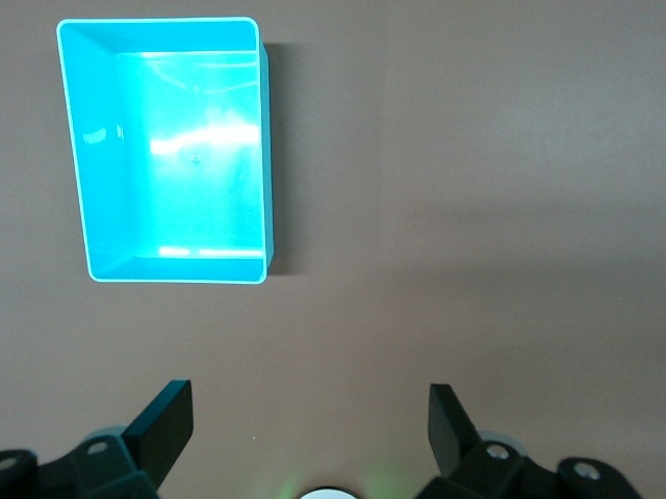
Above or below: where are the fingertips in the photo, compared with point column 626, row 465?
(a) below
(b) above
(b)
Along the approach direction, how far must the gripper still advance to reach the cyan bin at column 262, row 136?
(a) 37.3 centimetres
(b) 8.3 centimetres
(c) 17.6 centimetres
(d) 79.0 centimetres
(a)
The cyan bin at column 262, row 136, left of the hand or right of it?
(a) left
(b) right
(a)
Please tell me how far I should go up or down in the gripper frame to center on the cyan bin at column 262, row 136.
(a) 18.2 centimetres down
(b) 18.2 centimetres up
(b)
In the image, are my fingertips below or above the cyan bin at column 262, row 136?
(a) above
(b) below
(b)
